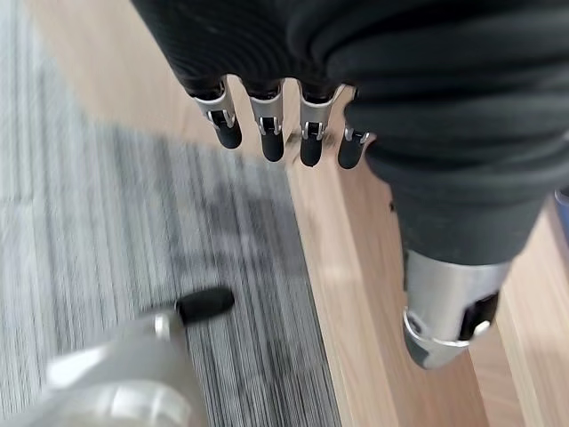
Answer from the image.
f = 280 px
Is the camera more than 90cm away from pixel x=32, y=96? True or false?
false
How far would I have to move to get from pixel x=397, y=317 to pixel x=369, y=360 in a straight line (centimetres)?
Best guess: 11.6cm.
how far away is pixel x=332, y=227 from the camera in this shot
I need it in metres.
The camera is 0.640m from pixel x=332, y=227.
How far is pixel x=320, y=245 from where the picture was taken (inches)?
I'd estimate 24.6in.
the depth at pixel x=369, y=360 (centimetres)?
Pixel x=369, y=360 sits about 59.8cm away.
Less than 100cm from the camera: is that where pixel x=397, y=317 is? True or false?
true
